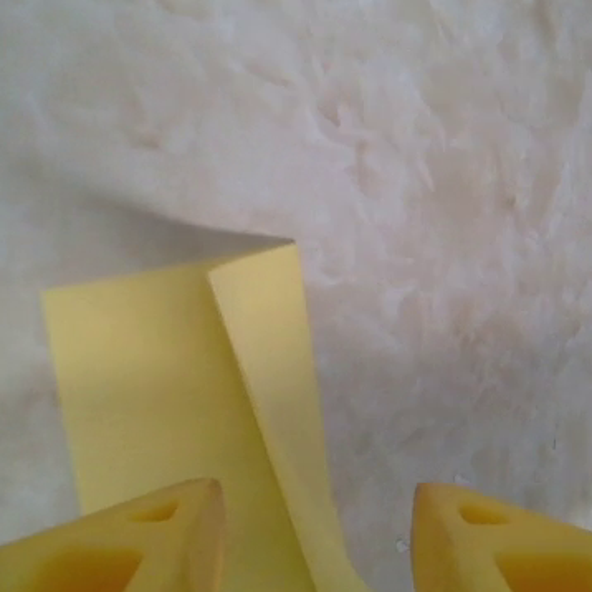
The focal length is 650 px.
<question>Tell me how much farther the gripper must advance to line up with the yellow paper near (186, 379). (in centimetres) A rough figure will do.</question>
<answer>10 cm</answer>
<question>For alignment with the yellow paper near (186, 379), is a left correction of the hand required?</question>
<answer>Yes</answer>
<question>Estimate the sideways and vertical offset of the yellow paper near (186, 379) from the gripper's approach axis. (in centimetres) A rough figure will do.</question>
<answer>Left by 4 cm and down by 4 cm</answer>
